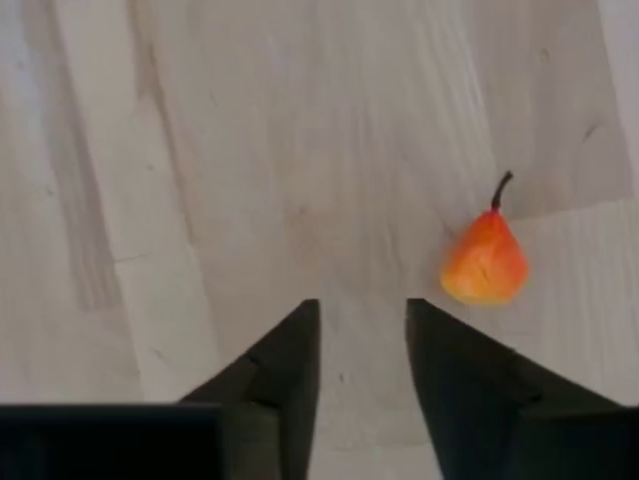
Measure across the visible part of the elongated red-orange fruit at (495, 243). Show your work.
Actual size ≈ 2.4 cm
Endpoints: (471, 227), (526, 265)
Apparent size = √((526 - 471)² + (265 - 227)²) = 67 px
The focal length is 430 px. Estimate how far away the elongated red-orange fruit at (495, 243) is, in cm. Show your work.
Distance from the camera = focal length · actual size / apparent size = 430 · 2.4 / 67 = 15.4 cm
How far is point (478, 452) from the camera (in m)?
0.067
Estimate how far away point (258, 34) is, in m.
0.195
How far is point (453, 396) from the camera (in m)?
0.076
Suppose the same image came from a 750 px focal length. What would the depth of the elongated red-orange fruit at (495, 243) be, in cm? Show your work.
Distance from the camera = focal length · actual size / apparent size = 750 · 2.4 / 67 = 26.9 cm
